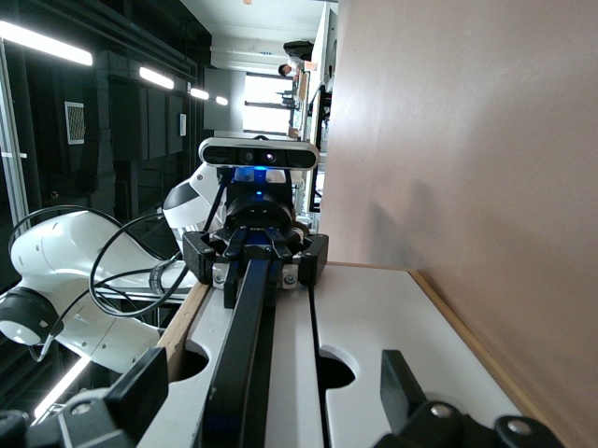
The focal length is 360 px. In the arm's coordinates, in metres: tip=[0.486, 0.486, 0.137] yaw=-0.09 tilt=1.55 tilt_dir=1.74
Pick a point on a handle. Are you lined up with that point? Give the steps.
Handle: pixel (246, 346)
Going straight down, the gripper lands at: (566, 373)
Offset right in the image ≈ 0.006 m (measured parallel to the ground, though from here the point appears left of the landing spot)
Offset up in the image ≈ -0.002 m
Image right, in the arm's axes = (cos(yaw), sin(yaw)) = (cos(-0.09), sin(-0.09)) = (0.996, -0.090)
Image up, in the arm's axes = (-sin(yaw), cos(yaw)) = (0.090, 0.996)
Move = offset right · image right + offset up · image up = 0.006 · (0.996, -0.090) + (-0.002) · (0.090, 0.996) = (0.006, -0.003) m
New position = tip + move = (0.486, 0.486) + (0.006, -0.003) = (0.492, 0.483) m
Length of the move = √(0.006² + (-0.003)²) = 0.007 m
Lined up (within 0.02 m)? 0.007 < 0.02, so yes
